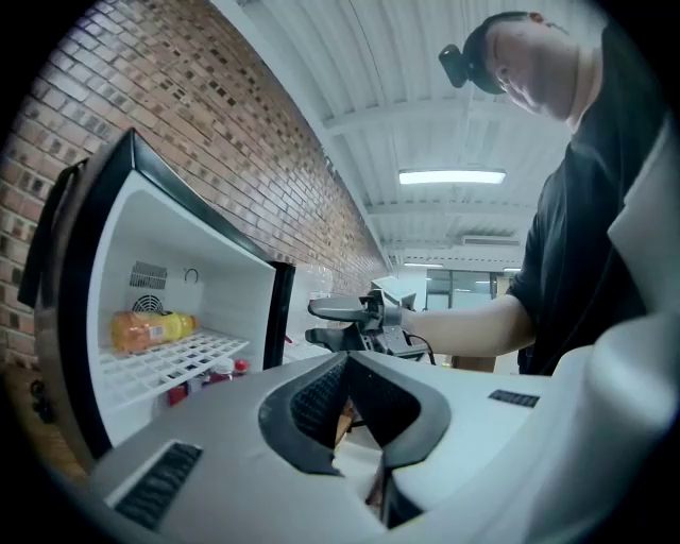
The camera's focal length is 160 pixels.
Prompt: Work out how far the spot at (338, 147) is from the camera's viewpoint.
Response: about 1.60 m

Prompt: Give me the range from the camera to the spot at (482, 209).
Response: about 2.13 m

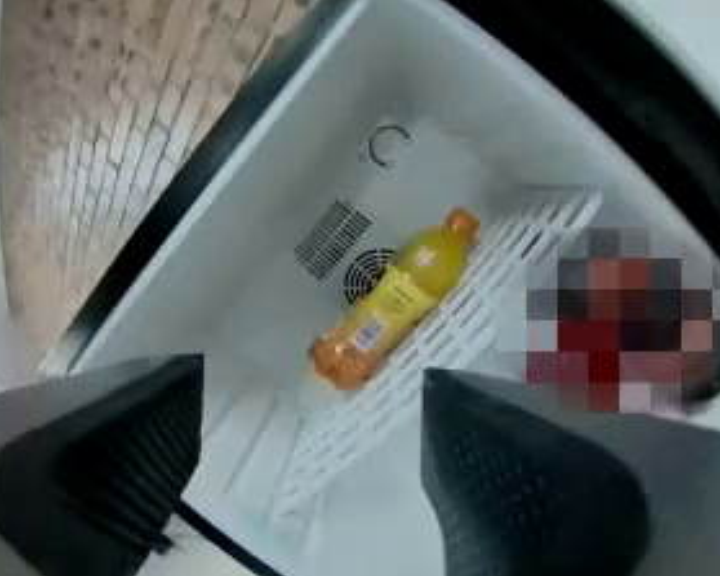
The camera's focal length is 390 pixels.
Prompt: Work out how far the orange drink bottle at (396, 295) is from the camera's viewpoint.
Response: about 0.38 m

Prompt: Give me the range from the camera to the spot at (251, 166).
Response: about 0.24 m

